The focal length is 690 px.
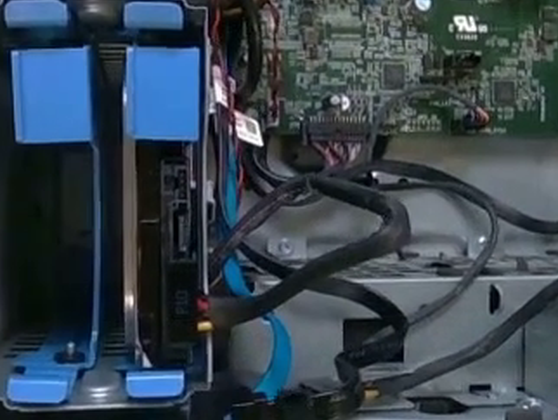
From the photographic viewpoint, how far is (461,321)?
0.27 meters

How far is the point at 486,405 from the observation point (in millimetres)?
259

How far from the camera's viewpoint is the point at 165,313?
7.68 inches

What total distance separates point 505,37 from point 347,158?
0.345ft

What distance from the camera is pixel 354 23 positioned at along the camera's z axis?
344mm

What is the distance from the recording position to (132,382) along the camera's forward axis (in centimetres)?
18.7

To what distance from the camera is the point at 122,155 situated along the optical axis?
0.20 m

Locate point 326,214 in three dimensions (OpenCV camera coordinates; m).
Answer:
(0.023, 0.002, 0.356)

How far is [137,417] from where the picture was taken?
19.3 cm

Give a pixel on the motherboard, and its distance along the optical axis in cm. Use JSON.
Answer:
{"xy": [454, 9], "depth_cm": 35.7}

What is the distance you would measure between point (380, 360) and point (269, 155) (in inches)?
4.85

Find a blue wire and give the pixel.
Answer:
[236,278]

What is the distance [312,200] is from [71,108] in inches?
6.98

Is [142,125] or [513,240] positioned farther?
[513,240]

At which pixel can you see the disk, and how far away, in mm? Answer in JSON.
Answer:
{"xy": [168, 247], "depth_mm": 197}

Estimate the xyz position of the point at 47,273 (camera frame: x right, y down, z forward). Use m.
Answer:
(-0.112, 0.031, 0.324)

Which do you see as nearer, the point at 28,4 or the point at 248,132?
the point at 28,4

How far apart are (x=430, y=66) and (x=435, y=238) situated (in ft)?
0.29

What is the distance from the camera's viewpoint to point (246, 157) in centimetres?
33.7

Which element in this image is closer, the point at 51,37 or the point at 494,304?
the point at 51,37
